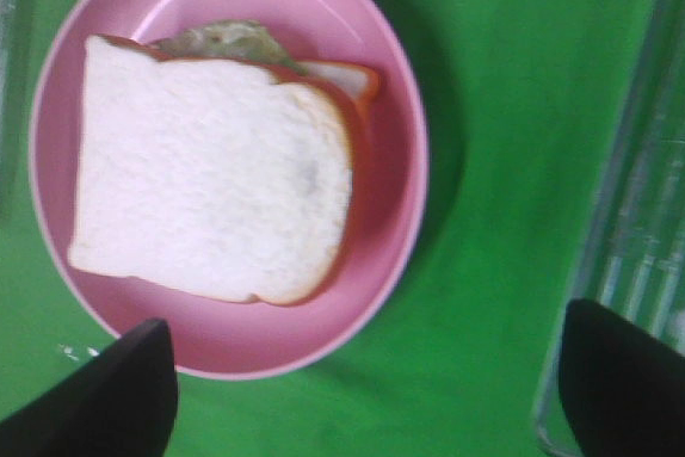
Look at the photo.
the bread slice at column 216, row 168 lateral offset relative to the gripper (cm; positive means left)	5.4
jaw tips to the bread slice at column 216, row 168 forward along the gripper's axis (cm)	13.2
